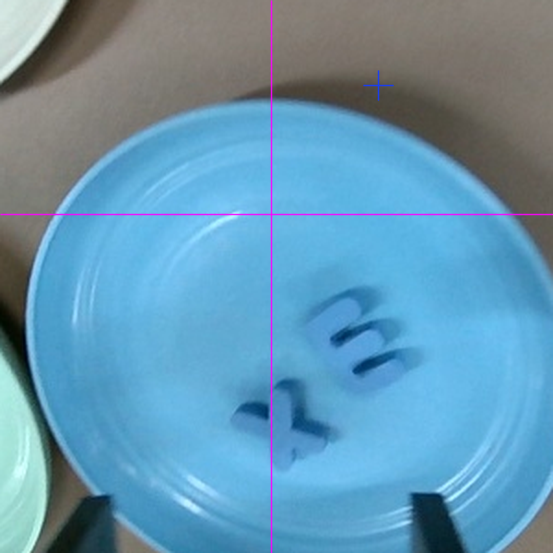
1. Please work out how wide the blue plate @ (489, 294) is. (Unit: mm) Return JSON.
{"answer_mm": 197}
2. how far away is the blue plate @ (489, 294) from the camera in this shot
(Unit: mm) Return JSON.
{"answer_mm": 244}
